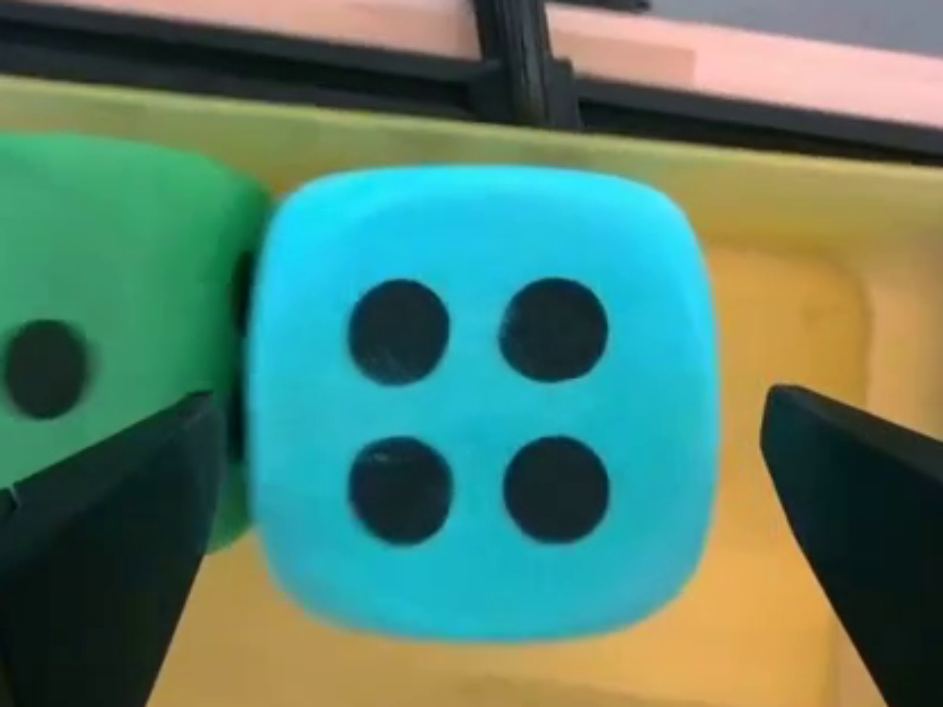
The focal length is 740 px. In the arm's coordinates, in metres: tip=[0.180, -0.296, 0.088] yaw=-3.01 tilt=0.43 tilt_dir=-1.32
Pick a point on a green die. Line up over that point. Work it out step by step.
Green die: at (7, 273)
Going straight down, the gripper lands at: (515, 428)
Gap right in the picture: about -0.083 m
Gap up in the picture: about 0.025 m
Picture right, in the arm's axes = (cos(yaw), sin(yaw)) = (cos(-3.01), sin(-3.01)) = (-0.991, -0.131)
Picture up, in the arm's axes = (-sin(yaw), cos(yaw)) = (0.131, -0.991)
Move = gap right * picture right + gap up * picture up = -0.083 * (-0.991, -0.131) + 0.025 * (0.131, -0.991) = (0.086, -0.014) m
Goal = tip + move = (0.180, -0.296) + (0.086, -0.014) = (0.266, -0.310) m
Distance to move = sqrt(0.086^2 + (-0.014)^2) = 0.087 m
Lined up to begin with (within 0.02 m)? 0.087 >= 0.02, so no
